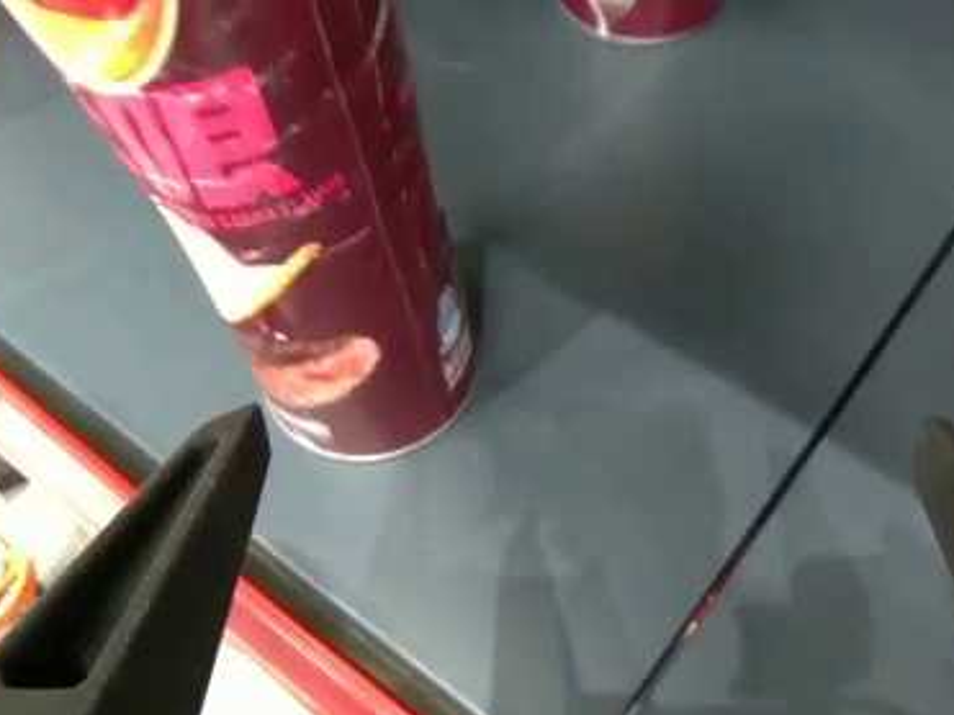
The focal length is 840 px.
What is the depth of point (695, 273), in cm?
29.2
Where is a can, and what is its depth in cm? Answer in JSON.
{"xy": [245, 93], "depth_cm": 13.2}
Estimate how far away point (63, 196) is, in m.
0.329
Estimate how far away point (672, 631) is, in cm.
24.1
